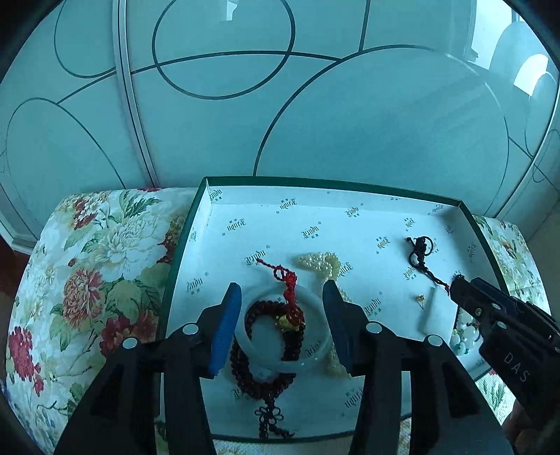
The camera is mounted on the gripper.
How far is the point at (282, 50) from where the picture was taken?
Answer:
6.0in.
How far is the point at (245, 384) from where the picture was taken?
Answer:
4.4in.
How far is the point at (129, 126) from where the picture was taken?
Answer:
7.9in.
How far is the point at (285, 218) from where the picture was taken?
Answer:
8.4in.
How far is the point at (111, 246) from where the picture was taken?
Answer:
7.0in.
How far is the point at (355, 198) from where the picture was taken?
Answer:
8.7in.
